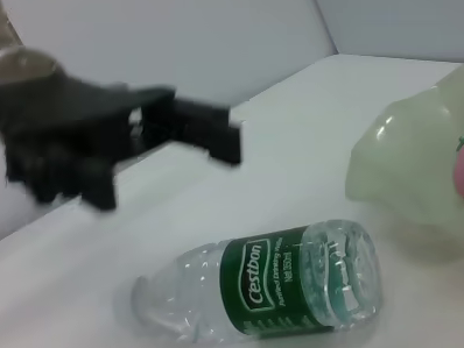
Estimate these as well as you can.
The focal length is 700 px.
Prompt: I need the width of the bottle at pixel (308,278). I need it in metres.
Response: approx. 0.059 metres

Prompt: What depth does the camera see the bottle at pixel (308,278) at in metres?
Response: approx. 0.394 metres

